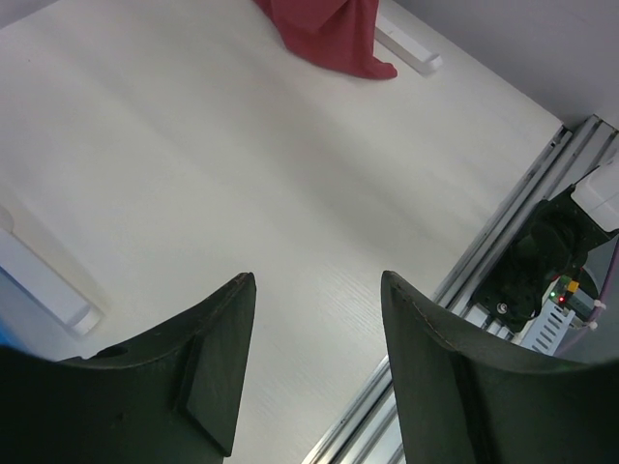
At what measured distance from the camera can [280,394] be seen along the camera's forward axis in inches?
16.18

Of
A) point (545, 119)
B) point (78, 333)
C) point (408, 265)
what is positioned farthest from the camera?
point (545, 119)

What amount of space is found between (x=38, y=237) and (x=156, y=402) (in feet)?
1.585

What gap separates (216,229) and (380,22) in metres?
0.436

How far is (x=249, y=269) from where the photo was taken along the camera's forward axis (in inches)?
18.01

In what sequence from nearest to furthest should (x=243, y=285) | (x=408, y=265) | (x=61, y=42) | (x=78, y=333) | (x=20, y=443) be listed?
(x=20, y=443) → (x=243, y=285) → (x=78, y=333) → (x=408, y=265) → (x=61, y=42)

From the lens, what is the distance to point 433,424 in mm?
80

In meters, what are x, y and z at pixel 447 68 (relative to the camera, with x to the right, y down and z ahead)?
(0.221, -0.273, 0.623)

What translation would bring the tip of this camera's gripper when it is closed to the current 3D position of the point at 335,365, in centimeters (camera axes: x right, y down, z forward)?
(2.3, 13.3, 28.0)

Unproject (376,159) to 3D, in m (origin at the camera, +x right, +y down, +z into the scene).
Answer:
(0.089, -0.105, 0.538)

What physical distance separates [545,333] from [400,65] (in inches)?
17.71

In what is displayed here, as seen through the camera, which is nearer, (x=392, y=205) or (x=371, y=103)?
(x=392, y=205)

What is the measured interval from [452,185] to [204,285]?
14.32 inches

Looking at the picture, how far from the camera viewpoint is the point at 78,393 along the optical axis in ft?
0.153

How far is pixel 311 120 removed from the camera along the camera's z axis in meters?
0.549

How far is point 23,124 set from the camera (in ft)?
1.607

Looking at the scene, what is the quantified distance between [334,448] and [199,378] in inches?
14.85

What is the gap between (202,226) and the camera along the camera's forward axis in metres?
0.470

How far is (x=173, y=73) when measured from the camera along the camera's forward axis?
548 mm

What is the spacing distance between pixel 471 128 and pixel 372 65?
0.592 ft

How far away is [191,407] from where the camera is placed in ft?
0.252

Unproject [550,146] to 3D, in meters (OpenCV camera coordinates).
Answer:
(0.380, -0.139, 0.601)

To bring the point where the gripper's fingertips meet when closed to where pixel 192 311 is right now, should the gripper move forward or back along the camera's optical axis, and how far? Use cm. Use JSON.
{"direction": "back", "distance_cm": 4.7}

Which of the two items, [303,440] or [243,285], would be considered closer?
[243,285]

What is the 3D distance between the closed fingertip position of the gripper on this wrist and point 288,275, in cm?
31.5

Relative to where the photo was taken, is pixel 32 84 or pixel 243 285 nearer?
pixel 243 285

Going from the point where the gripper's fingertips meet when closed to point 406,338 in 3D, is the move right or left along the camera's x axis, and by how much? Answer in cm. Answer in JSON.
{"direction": "right", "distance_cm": 2.5}
